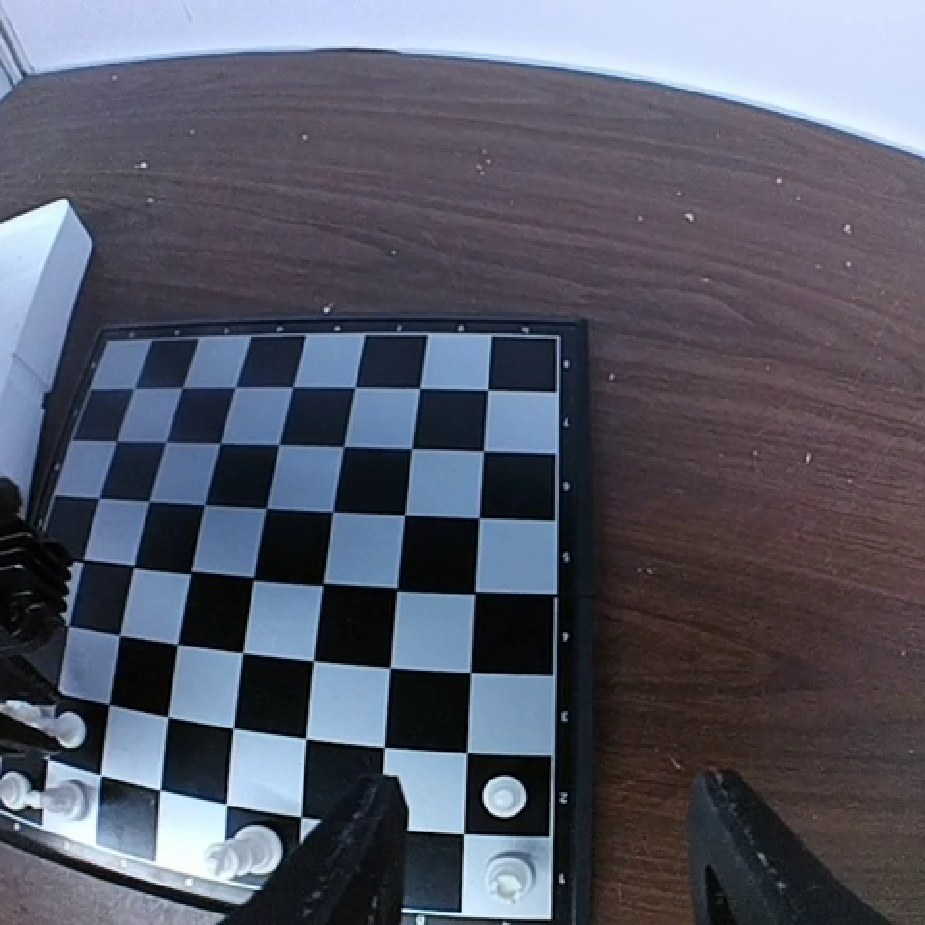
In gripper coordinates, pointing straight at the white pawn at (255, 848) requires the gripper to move down.
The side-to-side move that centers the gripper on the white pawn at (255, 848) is 106 mm to the left.
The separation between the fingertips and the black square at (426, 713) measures 155 mm.
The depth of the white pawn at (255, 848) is 196 mm.
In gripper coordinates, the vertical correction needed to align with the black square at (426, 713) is 96 mm down.
